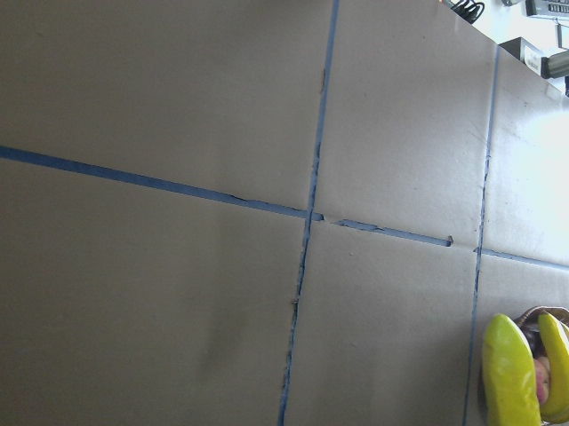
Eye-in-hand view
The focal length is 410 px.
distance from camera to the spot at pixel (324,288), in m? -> 0.541 metres
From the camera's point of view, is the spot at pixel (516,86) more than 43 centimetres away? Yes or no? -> yes
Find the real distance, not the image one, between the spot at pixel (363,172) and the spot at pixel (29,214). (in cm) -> 40.6 centimetres
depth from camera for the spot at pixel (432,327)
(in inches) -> 26.2 inches
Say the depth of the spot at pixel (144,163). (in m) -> 0.411 metres
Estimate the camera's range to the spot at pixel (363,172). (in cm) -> 58.4 centimetres
